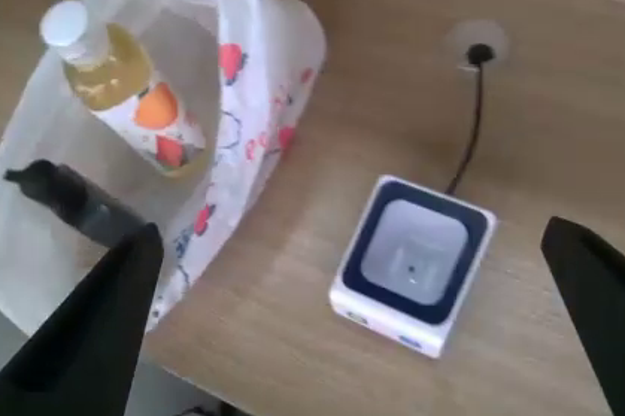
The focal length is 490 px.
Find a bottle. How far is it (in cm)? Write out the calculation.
Pixel: (120, 85)
Edge pixels: (99, 116), (151, 63)
Size in pixels = √((151 − 99)² + (116 − 63)²) = 74 px
Actual size ≈ 5.9 cm
Distance from the camera = focal length × actual size ÷ size in pixels = 490 × 5.9 ÷ 74 = 39.1 cm
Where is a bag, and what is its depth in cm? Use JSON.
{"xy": [234, 46], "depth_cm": 38.1}
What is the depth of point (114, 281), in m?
0.096
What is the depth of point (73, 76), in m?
0.364
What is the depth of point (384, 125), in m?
0.468
